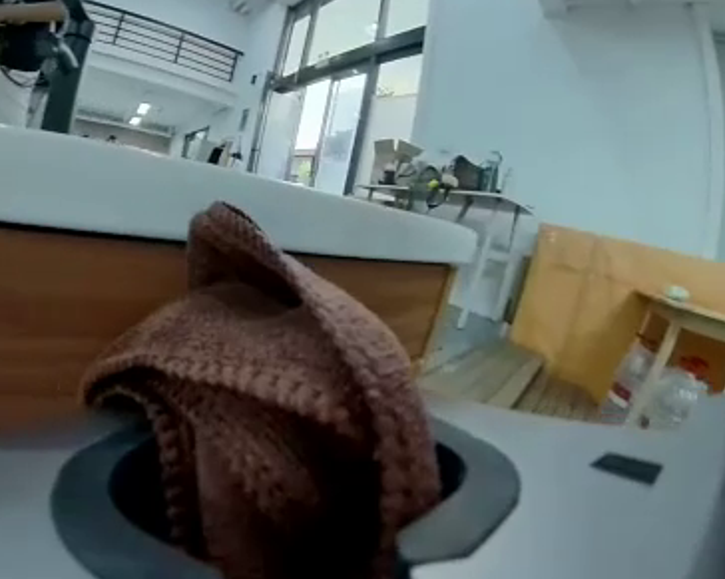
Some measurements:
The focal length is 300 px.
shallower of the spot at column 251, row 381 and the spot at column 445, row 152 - The spot at column 251, row 381
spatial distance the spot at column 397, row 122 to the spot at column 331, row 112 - 1.11 metres
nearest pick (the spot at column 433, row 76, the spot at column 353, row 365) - The spot at column 353, row 365
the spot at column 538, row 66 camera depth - 1.77 metres
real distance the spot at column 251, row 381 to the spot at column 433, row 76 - 3.03 metres
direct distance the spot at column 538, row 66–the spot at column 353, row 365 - 2.68 metres
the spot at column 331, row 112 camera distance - 3.52 metres
